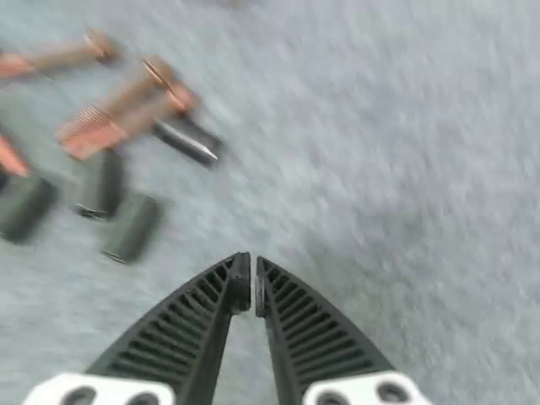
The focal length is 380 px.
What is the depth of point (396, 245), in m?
0.226
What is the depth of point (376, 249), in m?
0.223
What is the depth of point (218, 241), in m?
0.209
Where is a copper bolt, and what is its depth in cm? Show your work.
Position in the image: (179, 99)
Edge pixels: (70, 154), (190, 92)
Span in pixels = √((190 - 70)² + (154 - 92)²) = 135 px
Physical span ≈ 7.3 cm
Depth = focal length × physical span / span in pixels = 380 × 7.3 / 135 = 20.5 cm
